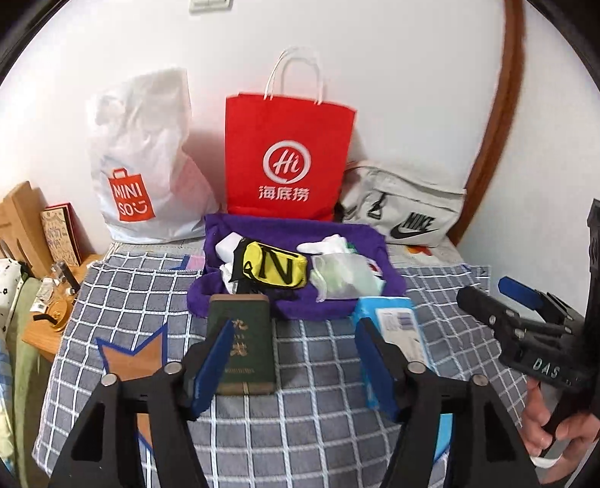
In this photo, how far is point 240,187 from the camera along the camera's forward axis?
0.44 meters

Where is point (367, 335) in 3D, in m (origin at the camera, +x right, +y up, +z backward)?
(0.031, -0.040, -0.097)

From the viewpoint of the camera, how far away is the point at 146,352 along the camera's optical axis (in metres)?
0.25

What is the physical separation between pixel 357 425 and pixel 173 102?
1.667ft

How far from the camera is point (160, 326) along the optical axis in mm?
290

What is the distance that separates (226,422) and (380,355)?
0.789 feet

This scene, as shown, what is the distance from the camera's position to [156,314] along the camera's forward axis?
0.30 m

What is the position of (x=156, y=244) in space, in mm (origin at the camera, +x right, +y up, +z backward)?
(-288, 3, -408)

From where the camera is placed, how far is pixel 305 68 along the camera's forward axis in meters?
0.40

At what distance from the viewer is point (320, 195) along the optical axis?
463 millimetres

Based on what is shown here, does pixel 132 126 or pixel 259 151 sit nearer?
pixel 132 126

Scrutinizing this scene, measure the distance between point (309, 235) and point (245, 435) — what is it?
385mm

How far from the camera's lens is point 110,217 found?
341 mm

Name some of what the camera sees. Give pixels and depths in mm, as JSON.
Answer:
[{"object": "yellow pouch", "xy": [275, 269], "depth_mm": 373}, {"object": "white plastic bag", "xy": [146, 160], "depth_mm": 284}, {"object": "red paper bag", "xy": [287, 157], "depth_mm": 403}, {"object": "checked cloth", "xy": [317, 386], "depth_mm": 266}]

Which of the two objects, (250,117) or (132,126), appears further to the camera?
(250,117)

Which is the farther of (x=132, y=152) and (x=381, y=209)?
(x=381, y=209)

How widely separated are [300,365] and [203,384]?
25.0 centimetres

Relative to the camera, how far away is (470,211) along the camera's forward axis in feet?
2.08
